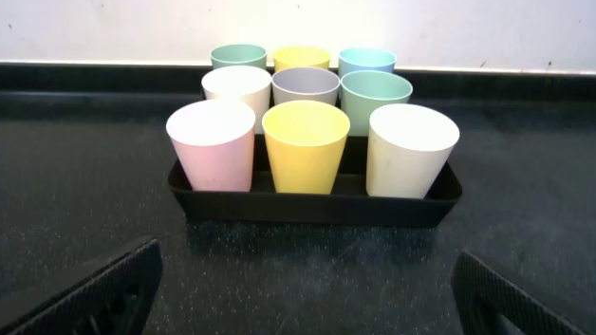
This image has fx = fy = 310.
- I need to know: is the spot at (131, 140) over 210 millimetres from the camera?
- yes
- Looking at this photo, what's the depth of the spot at (528, 106)? A rough figure will do.
- 490 millimetres
- Distance from camera: which is greater, the spot at (34, 131) or the spot at (189, 257)?
- the spot at (34, 131)
- Which one is closer up, the spot at (489, 20) or the spot at (545, 214)?
- the spot at (545, 214)
- Find the real distance, not the image one, between the spot at (189, 257) and the spot at (290, 58). A rough figure will do.
- 265 millimetres
- Would the spot at (290, 58) be more than 170 millimetres from the camera in this shot?
- yes
